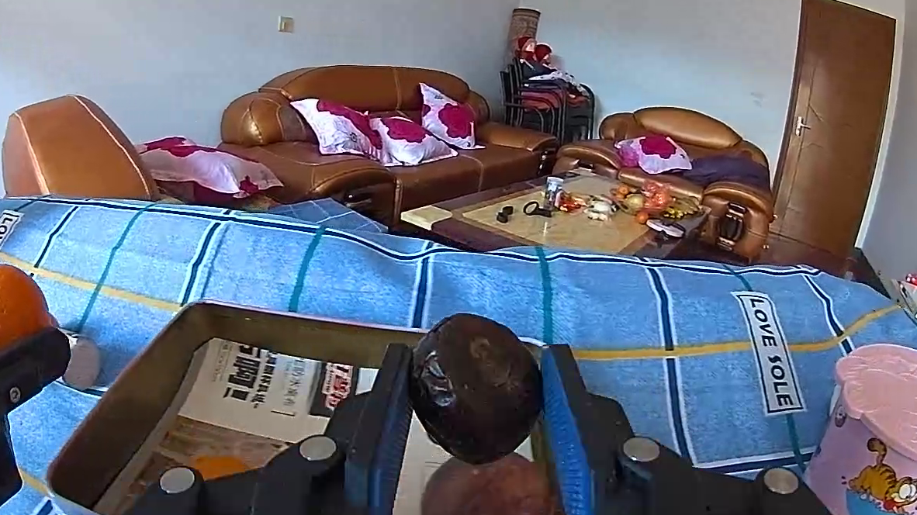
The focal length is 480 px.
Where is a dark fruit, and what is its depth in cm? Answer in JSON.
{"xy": [475, 387], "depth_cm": 10.6}
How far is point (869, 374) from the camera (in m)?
0.167
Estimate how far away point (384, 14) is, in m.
2.979
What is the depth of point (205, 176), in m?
1.254
